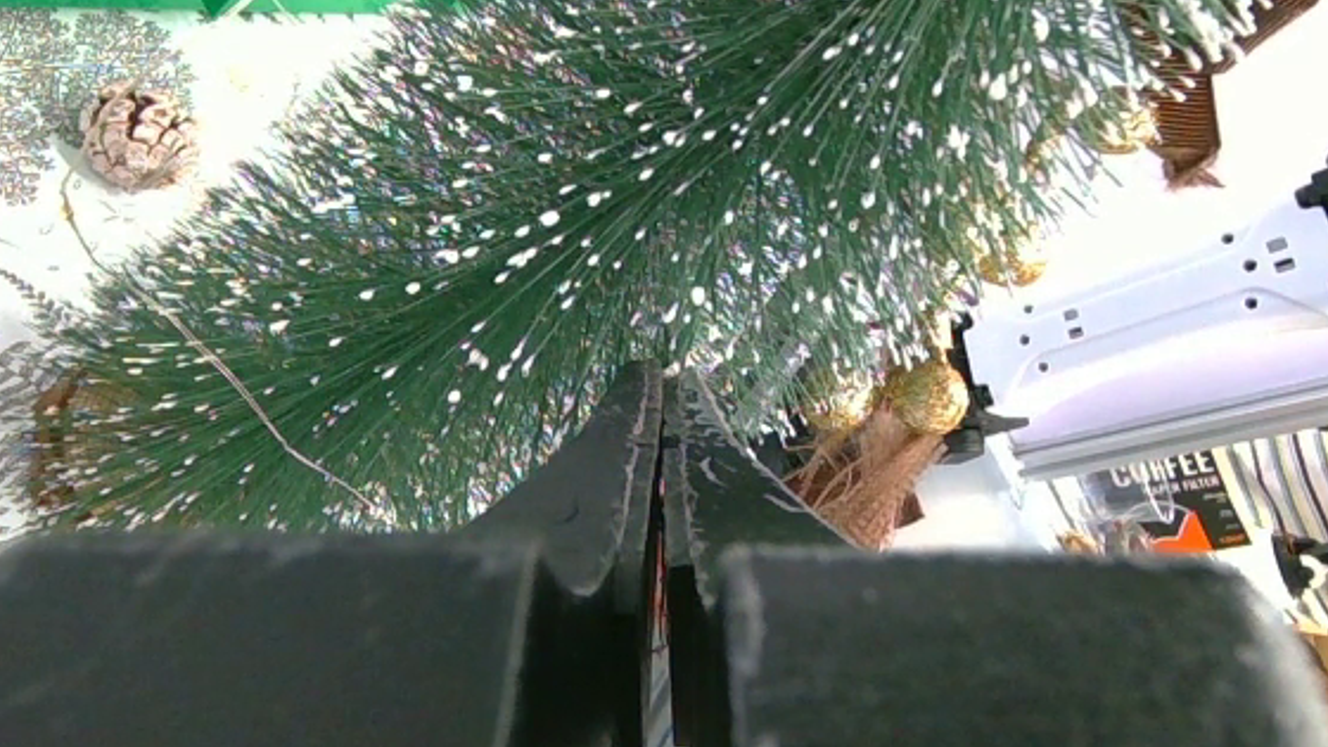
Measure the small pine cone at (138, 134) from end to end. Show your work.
Actual size ≈ 3.8 cm
Edge pixels: (138, 88), (138, 188)
Apparent size = 188 − 88 = 100 px
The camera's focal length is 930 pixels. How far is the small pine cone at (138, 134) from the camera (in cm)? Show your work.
Depth = focal length × actual size / apparent size = 930 × 3.8 / 100 = 35.3 cm
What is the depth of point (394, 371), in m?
0.182
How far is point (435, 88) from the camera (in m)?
0.172
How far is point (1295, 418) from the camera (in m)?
0.803
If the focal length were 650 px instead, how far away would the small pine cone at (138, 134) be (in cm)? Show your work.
Depth = focal length × actual size / apparent size = 650 × 3.8 / 100 = 24.7 cm
